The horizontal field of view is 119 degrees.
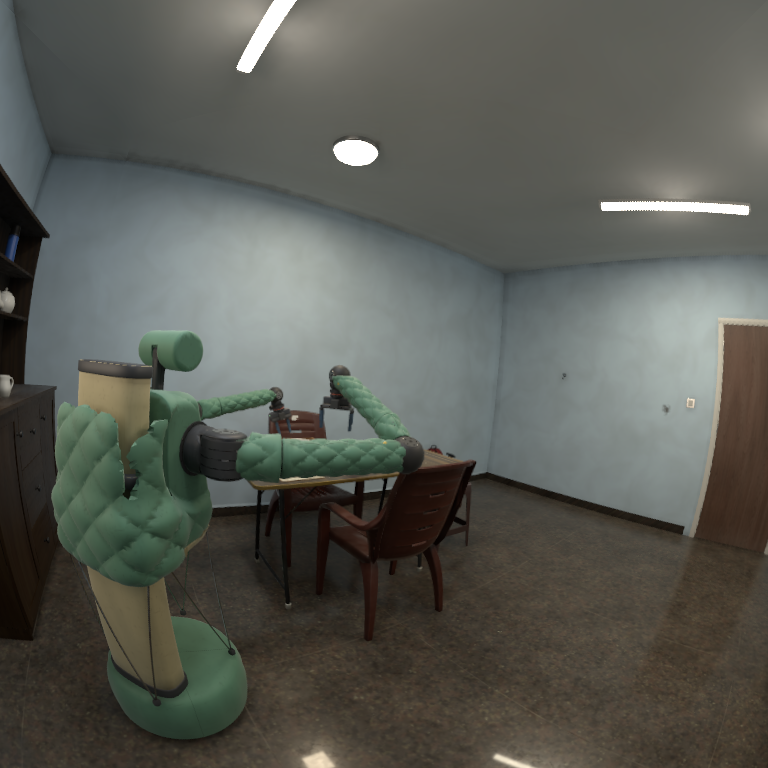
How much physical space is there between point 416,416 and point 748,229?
11.813 feet

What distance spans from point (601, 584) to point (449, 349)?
2.763m

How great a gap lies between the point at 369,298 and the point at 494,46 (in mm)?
2420

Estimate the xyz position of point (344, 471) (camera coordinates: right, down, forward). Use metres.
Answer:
(-0.110, 0.244, 1.010)

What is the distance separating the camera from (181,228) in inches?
89.07

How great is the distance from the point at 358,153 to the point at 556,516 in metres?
3.514

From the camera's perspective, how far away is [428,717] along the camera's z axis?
0.978 metres

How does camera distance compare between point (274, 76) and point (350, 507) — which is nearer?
point (274, 76)

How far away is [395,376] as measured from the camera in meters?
3.543

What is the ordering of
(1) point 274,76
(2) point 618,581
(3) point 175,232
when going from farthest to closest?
(3) point 175,232 > (2) point 618,581 > (1) point 274,76

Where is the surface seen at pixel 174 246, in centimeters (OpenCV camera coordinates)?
(-151.6, -99.5, 225.3)

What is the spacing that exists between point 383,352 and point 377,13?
9.070 feet

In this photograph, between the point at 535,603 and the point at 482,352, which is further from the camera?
the point at 482,352

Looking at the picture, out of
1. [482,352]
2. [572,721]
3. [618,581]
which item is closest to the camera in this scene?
[572,721]

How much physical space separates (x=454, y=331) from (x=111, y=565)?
12.385 ft

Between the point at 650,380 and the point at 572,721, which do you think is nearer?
the point at 572,721

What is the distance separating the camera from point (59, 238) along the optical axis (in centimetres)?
171.5

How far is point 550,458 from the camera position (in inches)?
150.91

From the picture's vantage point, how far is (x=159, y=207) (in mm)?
2135

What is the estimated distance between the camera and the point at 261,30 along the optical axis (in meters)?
0.938

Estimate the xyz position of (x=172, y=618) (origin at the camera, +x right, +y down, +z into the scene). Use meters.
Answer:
(-0.842, 0.934, 1.095)

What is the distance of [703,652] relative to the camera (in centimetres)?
101.3

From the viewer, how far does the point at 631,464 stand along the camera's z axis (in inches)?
120.14
